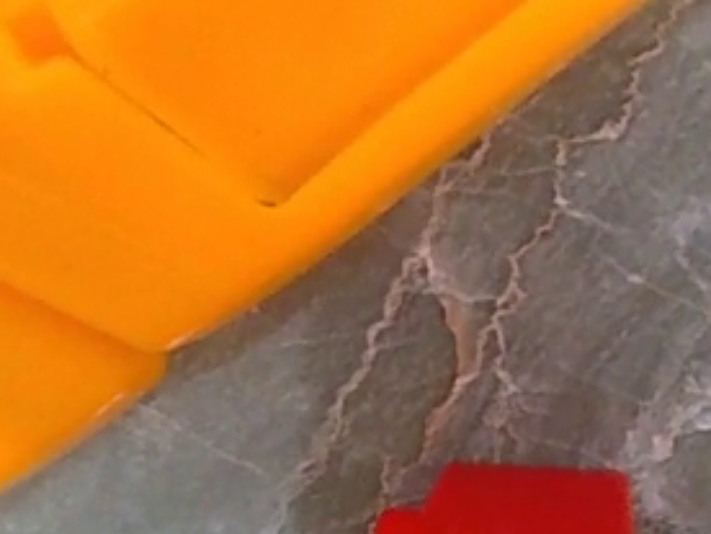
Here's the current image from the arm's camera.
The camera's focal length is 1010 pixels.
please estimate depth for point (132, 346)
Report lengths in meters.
0.077

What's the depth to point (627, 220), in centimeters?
9.8

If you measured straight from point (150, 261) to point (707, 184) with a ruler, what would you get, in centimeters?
5.5

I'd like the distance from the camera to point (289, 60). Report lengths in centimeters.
6.3

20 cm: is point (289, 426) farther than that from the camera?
No.

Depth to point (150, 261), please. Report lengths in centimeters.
7.0

